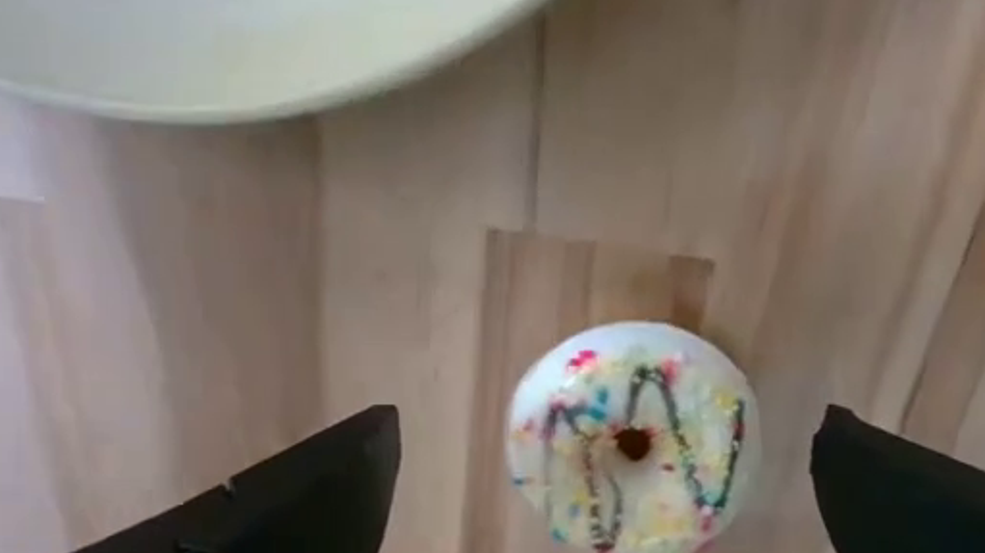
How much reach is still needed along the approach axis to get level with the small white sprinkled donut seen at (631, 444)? 0.6 cm
